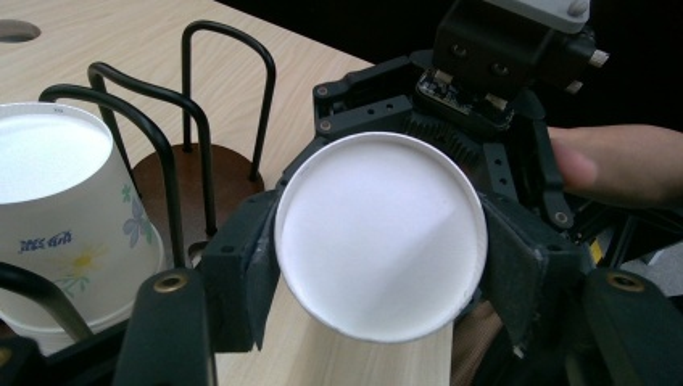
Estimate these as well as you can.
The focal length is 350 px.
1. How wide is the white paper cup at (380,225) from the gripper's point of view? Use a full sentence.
The white paper cup at (380,225) is approximately 51 mm in width.
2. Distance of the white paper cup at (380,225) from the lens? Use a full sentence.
Seen from the camera, the white paper cup at (380,225) lies at a depth of 87 mm.
